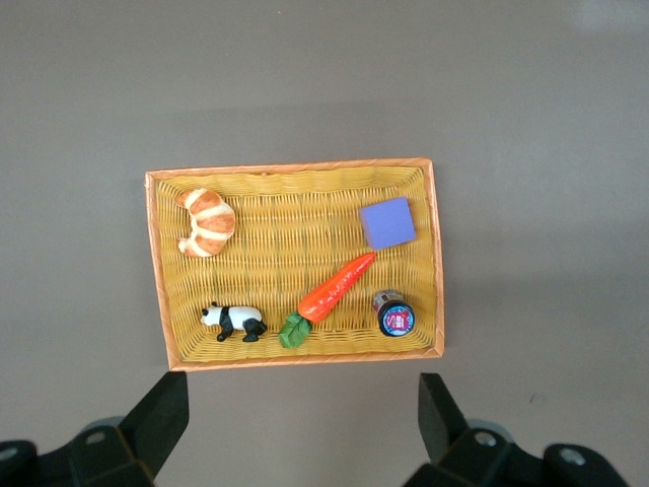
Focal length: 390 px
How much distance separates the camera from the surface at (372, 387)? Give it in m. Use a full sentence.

The distance between the lens and the surface at (372, 387) is 0.631 m.

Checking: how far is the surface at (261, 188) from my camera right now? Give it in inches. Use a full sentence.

Looking through the camera, the surface at (261, 188) is about 22.7 in away.

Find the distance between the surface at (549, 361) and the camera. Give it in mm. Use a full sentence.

Looking through the camera, the surface at (549, 361) is about 636 mm away.

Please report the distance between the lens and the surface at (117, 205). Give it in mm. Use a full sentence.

From where the picture was taken, the surface at (117, 205) is about 593 mm away.

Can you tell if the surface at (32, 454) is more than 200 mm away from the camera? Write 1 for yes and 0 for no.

0

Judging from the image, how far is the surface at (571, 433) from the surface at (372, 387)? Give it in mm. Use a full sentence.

Going straight from the surface at (571, 433) to the surface at (372, 387) covers 345 mm.

